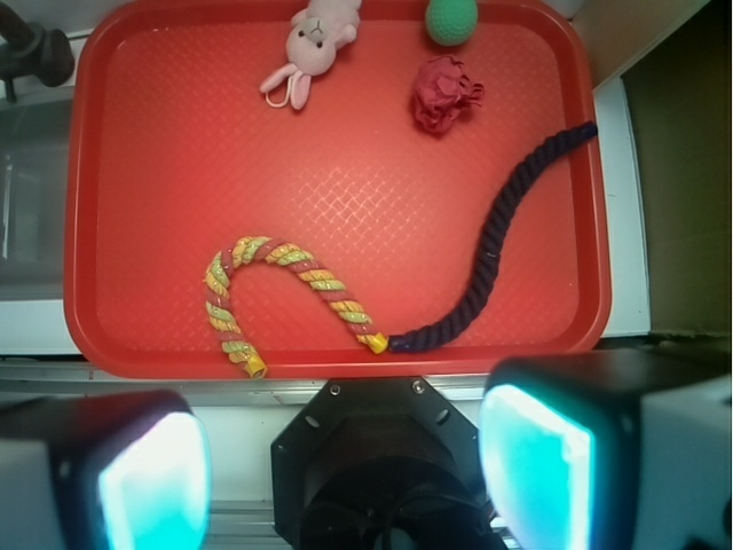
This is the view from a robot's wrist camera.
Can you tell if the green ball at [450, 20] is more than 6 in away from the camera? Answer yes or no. yes
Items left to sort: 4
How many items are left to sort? There are 4 items left to sort.
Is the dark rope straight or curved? The dark rope is curved.
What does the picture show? A robot gripper's view of a red tray holding two ropes, a plush bunny, a green ball and a crumpled reddish object.
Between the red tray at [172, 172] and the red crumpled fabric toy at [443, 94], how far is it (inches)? Just about 8.0 in.
